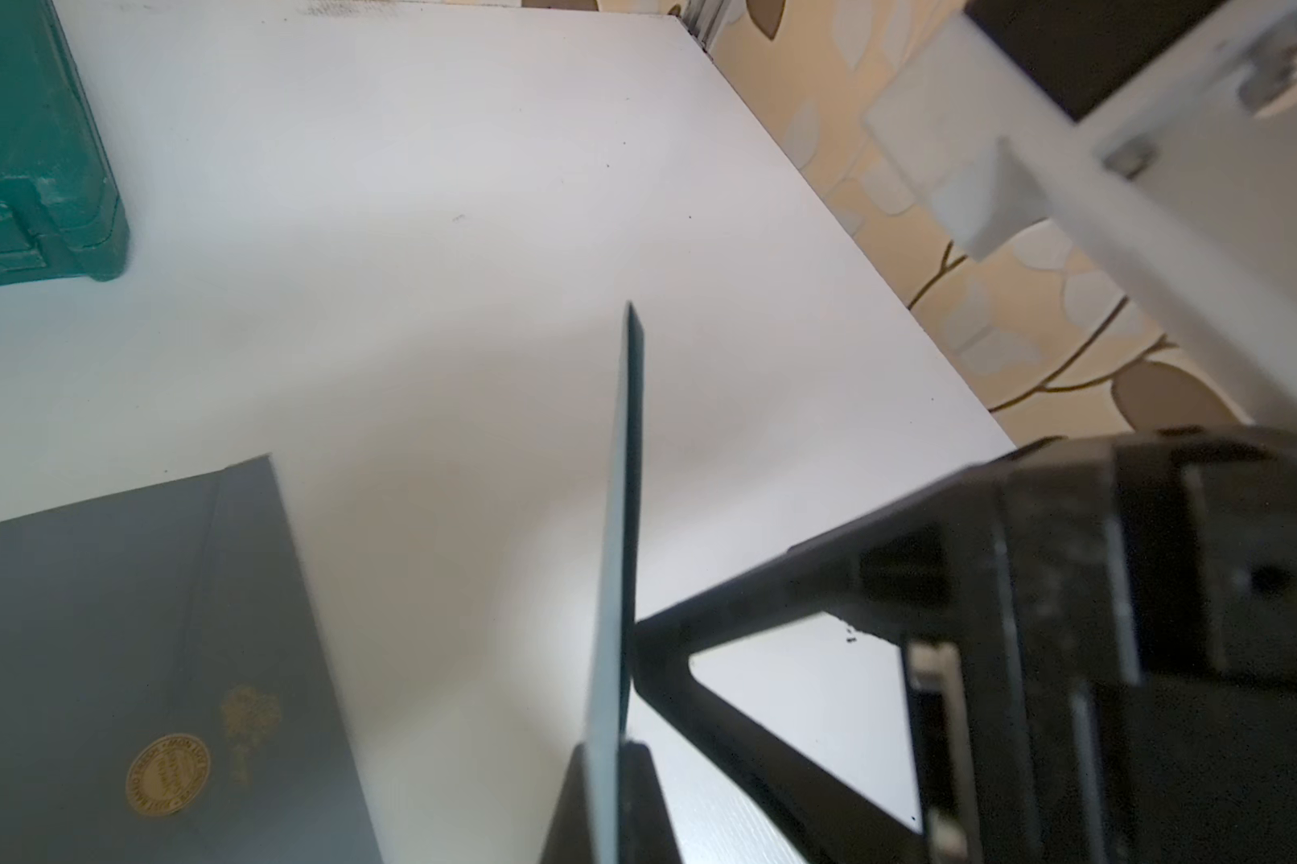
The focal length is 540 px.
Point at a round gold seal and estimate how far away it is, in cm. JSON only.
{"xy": [171, 767], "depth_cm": 19.8}
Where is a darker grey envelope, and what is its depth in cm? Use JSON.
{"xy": [133, 631], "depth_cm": 21.1}
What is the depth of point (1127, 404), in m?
0.470
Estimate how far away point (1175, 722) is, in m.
0.061
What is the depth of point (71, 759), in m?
0.190
